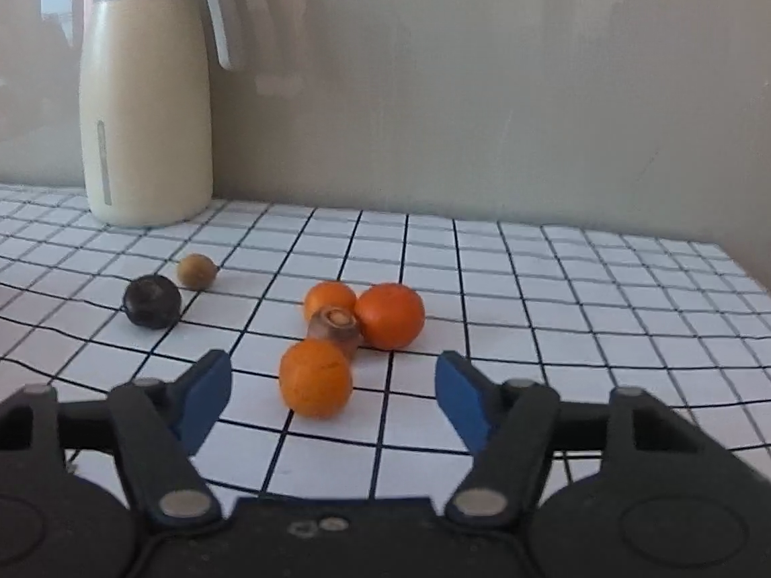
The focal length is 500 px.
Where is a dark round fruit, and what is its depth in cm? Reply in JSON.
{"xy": [151, 301], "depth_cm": 30.5}
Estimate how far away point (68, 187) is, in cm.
58.5
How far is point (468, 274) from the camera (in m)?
0.40
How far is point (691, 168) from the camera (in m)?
0.46
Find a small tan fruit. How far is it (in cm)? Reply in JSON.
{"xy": [197, 271], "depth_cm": 35.0}
